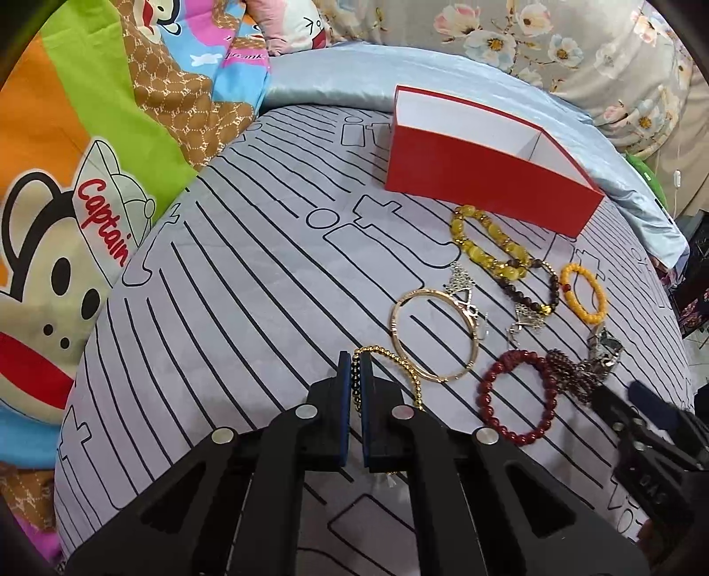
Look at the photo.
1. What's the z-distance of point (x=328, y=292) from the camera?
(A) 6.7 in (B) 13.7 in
(A) 6.7 in
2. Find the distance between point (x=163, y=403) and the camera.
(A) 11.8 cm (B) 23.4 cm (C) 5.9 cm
(A) 11.8 cm
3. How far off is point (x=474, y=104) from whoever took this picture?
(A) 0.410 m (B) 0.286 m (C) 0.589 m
(B) 0.286 m
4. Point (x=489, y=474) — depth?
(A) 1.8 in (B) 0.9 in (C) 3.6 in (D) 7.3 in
(A) 1.8 in
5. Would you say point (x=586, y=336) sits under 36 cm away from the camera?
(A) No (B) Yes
(B) Yes
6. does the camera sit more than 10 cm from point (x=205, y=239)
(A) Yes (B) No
(A) Yes
